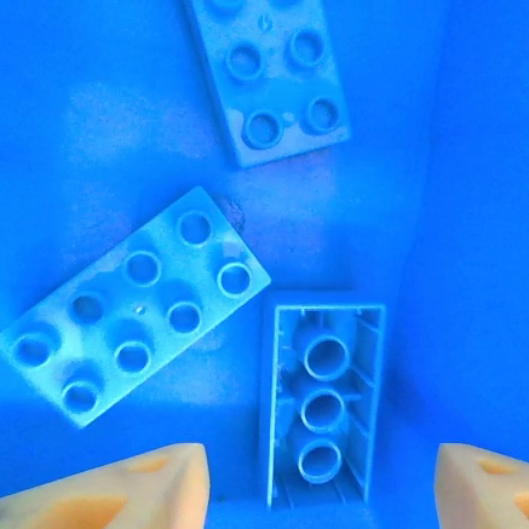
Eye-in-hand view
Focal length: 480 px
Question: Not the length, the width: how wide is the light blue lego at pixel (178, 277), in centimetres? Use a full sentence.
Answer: The width across the light blue lego at pixel (178, 277) works out to 3.1 cm.

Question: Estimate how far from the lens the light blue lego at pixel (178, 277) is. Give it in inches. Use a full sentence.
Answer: The distance from the camera to the light blue lego at pixel (178, 277) is 4.7 in.

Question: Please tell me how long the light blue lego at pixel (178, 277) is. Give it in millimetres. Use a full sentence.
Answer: Measured along its longest side, the light blue lego at pixel (178, 277) is about 62 mm.

